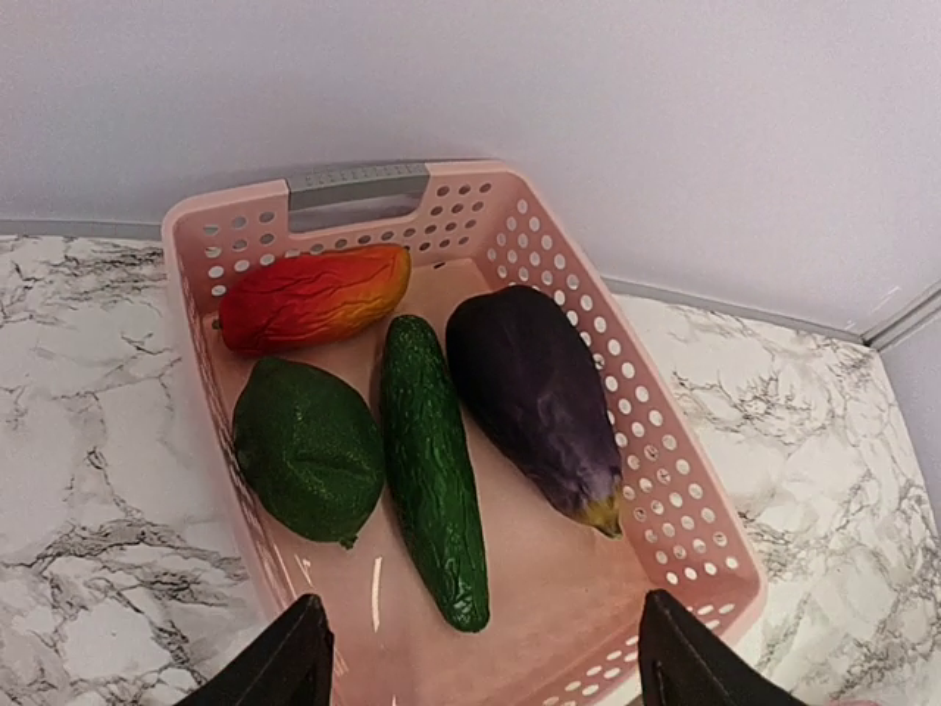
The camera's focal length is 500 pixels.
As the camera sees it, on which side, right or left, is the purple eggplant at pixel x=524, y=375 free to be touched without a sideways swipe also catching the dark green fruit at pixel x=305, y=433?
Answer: right
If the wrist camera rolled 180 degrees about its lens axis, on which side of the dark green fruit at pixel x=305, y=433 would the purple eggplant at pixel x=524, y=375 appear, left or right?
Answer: left
